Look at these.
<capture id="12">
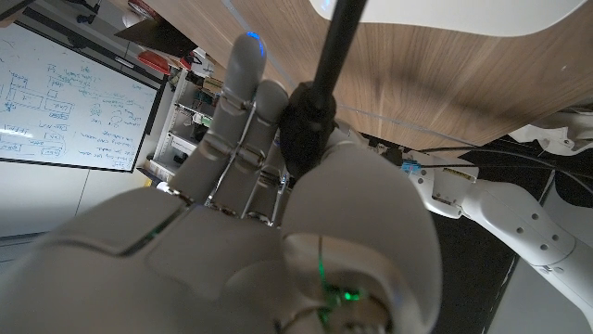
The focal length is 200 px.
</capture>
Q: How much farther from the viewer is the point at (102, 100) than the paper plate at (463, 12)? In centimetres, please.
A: 136.8
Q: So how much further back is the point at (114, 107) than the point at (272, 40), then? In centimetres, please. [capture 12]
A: 123.5
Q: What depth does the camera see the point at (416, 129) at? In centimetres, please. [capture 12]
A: 51.3
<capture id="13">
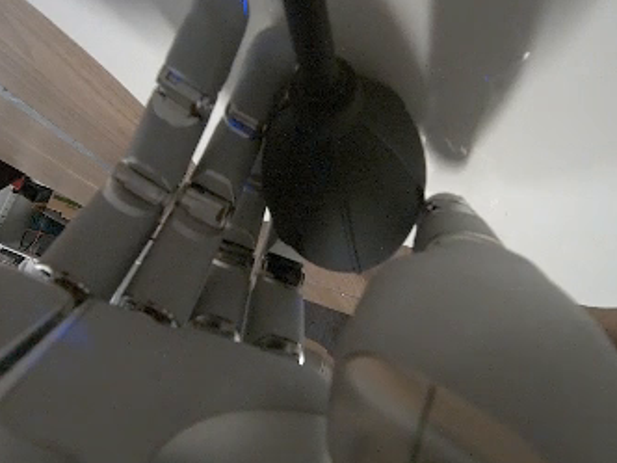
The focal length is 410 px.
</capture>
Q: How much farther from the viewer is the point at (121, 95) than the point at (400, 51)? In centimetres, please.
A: 10.2
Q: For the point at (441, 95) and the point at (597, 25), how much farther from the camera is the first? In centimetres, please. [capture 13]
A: 3.4
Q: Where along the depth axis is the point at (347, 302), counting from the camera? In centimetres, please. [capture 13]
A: 64.0
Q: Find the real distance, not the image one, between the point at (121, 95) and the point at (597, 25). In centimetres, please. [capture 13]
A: 20.9
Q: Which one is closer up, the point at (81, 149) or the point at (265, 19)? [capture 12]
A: point at (265, 19)
